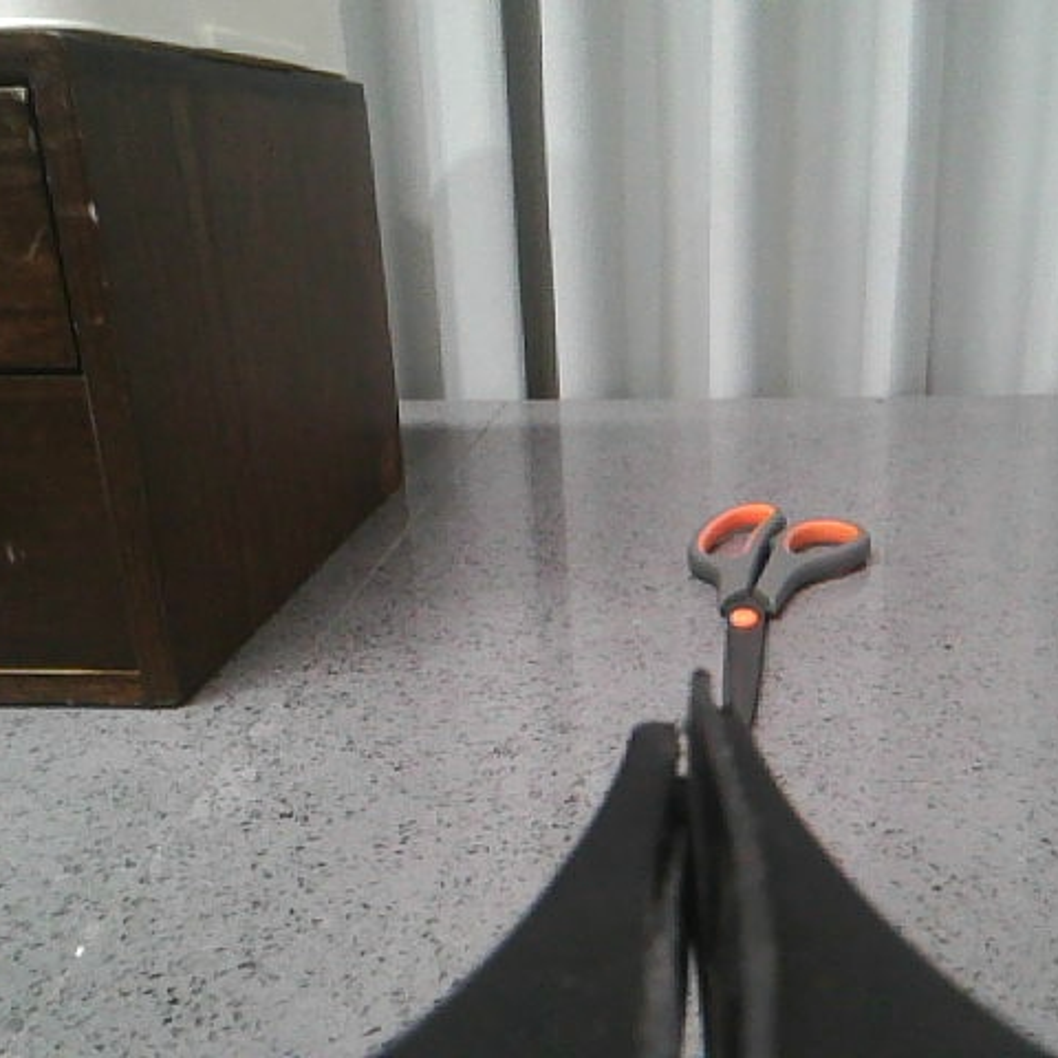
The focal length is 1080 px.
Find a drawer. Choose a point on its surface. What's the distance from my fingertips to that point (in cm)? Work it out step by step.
Where the fingertips would meet: at (702, 801), depth ≈ 11.7 cm
Drawer: at (23, 309), depth ≈ 32.1 cm
Forward = object depth - fingertip depth = 32.1 - 11.7 = 20.4 cm
Right of the fingertips ≈ -19.4 cm
Down from the fingertips ≈ -8.9 cm
Distance = sqrt(forward^2 + right^2 + down^2) = sqrt(20.4^2 + (-19.4)^2 + (-8.9)^2) = 29.5 cm
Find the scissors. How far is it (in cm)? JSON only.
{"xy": [757, 560], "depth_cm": 46.4}
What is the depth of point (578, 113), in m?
0.711
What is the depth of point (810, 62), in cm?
70.9
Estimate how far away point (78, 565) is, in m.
0.348
